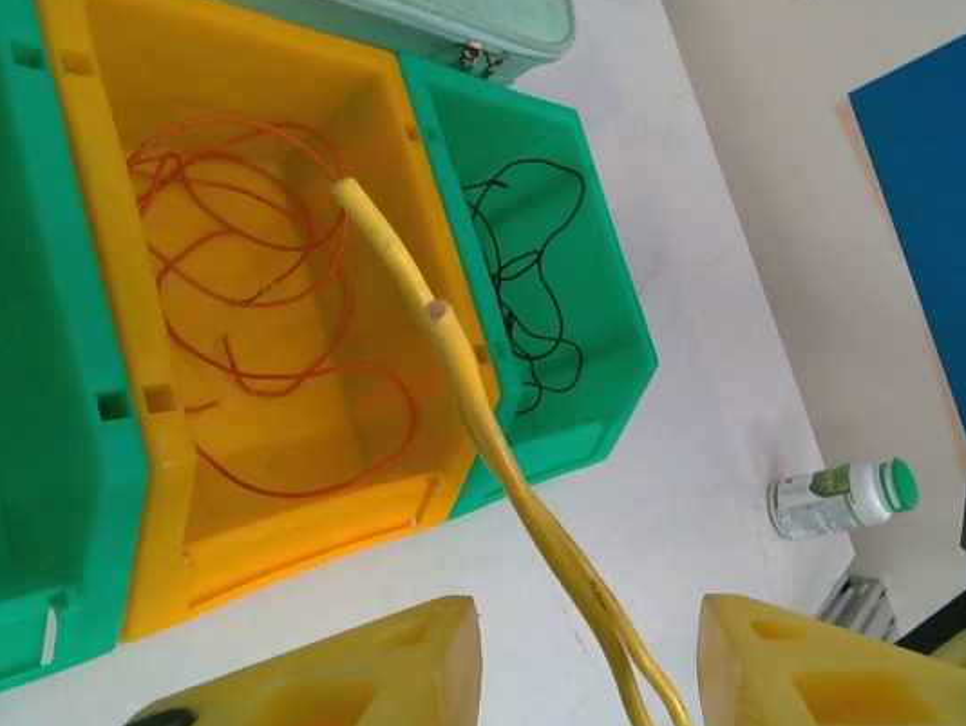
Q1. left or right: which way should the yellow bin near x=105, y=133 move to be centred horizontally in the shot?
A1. right

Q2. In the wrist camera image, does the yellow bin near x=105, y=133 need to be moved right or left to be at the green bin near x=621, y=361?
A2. right

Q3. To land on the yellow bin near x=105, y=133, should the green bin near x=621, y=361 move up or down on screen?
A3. up

